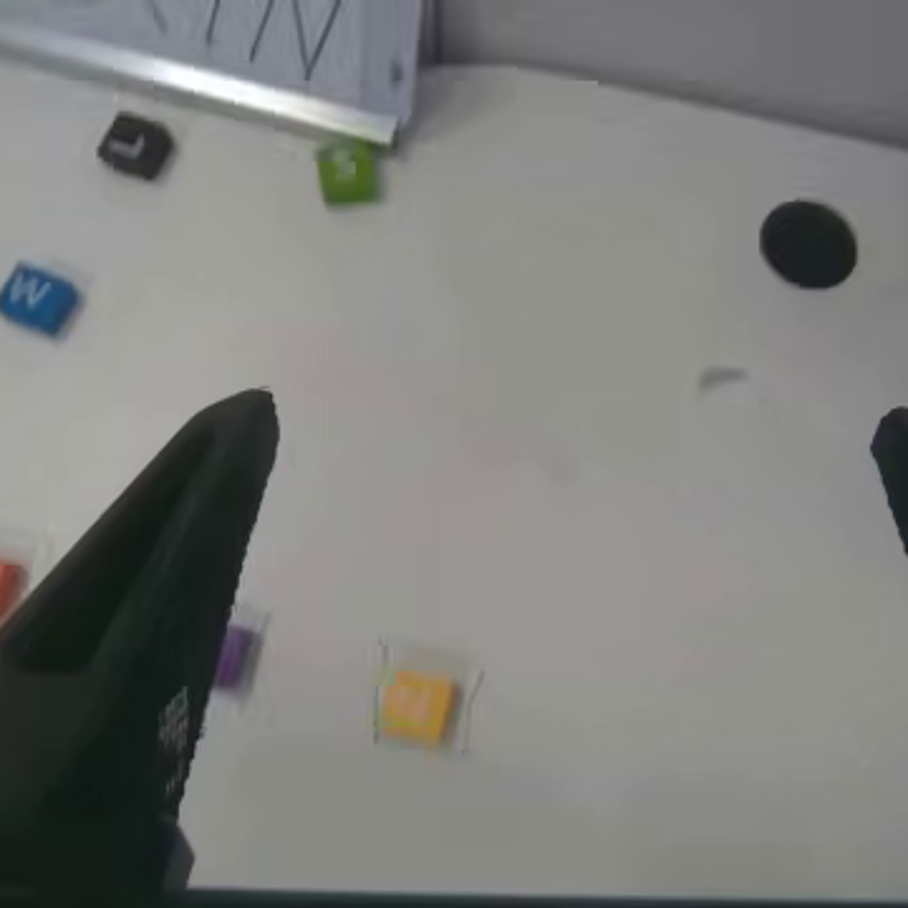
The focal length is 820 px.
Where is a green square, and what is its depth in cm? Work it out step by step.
Location: (346, 162)
Edges: (344, 141), (352, 204)
Apparent size = √((352 - 344)² + (204 - 141)²) = 64 px
Physical size ≈ 3.5 cm
Depth = focal length · physical size / apparent size = 820 · 3.5 / 64 = 44.8 cm
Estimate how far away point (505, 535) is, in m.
0.43
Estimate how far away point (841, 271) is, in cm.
47.9
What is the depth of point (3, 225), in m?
0.46
